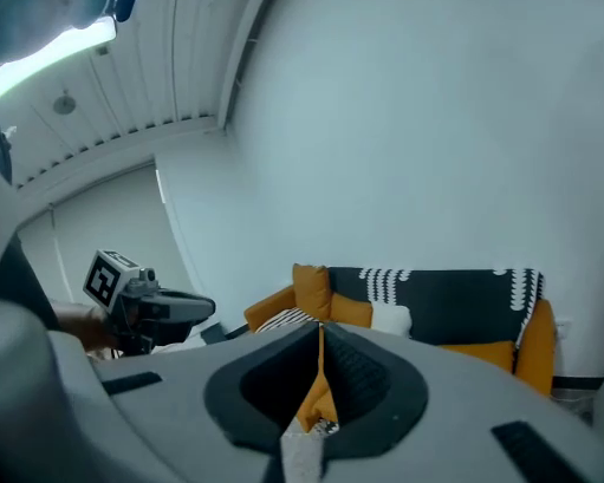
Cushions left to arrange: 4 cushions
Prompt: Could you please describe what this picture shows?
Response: A wide-angle view from a gripper camera shows a mustard-coloured sofa with a dark patterned throw against a pale wall, with another gripper-like device bearing a black-and-white marker on the left.

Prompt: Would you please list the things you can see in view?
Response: A sofa, cushions, a dark patterned throw, a device with a square marker, a bright light and parts of the gripper.

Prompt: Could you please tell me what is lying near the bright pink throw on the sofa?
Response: The throw is actually dark with white patterns, not pink.

Prompt: What's the 3D distance the spot at column 262, row 288 to the white cushion @ column 390, row 319?
Response: approx. 1.84 metres

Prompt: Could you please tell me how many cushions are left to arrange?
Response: 4 cushions

